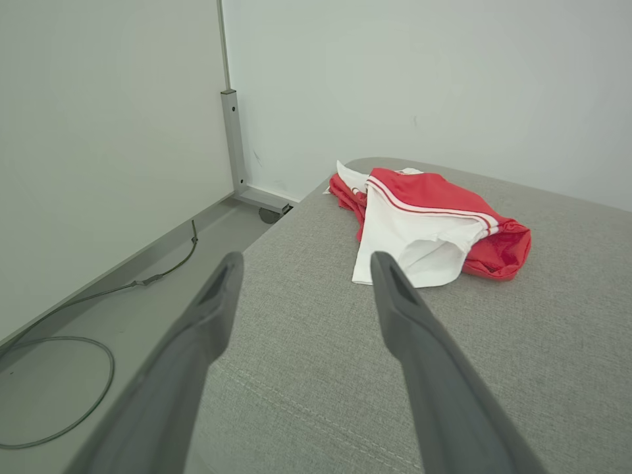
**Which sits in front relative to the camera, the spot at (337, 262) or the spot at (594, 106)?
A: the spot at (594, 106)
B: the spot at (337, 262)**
B

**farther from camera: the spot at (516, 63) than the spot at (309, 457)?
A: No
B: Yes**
B

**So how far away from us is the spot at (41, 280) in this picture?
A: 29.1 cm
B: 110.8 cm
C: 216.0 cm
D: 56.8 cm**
D

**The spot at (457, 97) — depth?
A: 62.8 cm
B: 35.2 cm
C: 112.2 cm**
A

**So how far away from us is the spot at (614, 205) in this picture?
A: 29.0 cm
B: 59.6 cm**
B

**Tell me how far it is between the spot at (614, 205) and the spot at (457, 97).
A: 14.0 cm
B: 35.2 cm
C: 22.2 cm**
B

